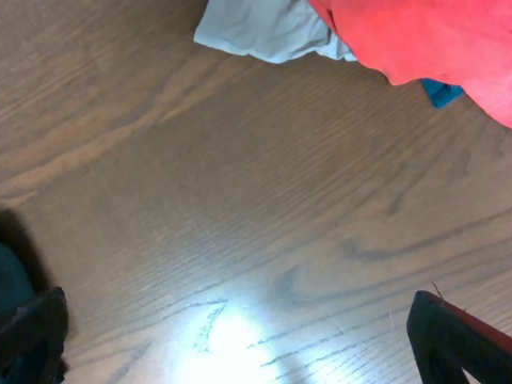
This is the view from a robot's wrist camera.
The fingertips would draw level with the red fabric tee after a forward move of 21.1 cm.
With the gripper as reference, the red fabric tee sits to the right.
